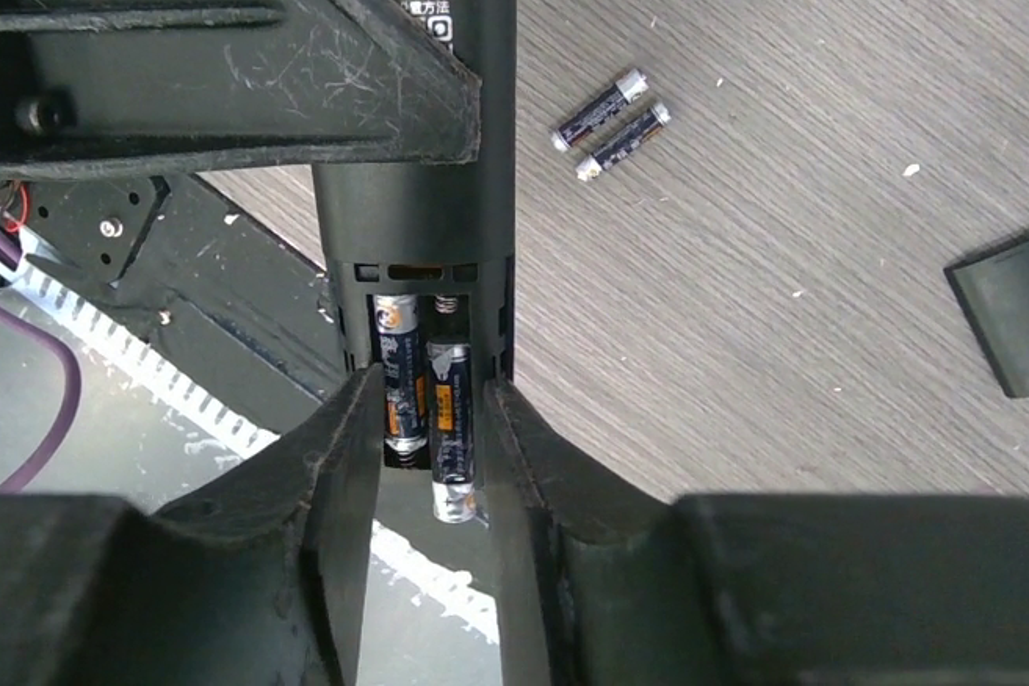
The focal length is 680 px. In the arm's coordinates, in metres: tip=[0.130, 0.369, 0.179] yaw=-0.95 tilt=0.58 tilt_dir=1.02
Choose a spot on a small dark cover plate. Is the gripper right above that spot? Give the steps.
Small dark cover plate: at (1028, 301)
Where the gripper would land: (430, 388)
Error right in the image ≈ 0.194 m
Error up in the image ≈ -0.019 m, ignoring height (the point only appears above the landing spot because of the viewpoint)
Image right, in the arm's axes = (cos(yaw), sin(yaw)) = (cos(-0.95), sin(-0.95)) = (0.582, -0.813)
Image up, in the arm's axes = (-sin(yaw), cos(yaw)) = (0.813, 0.582)
Move = error right × image right + error up × image up = 0.194 × (0.582, -0.813) + (-0.019) × (0.813, 0.582) = (0.097, -0.169) m
Goal = tip + move = (0.130, 0.369) + (0.097, -0.169) = (0.227, 0.200) m
Length of the move = √(0.097² + (-0.169)²) = 0.195 m
Lined up (within 0.02 m)? 0.195 ≥ 0.02, so no
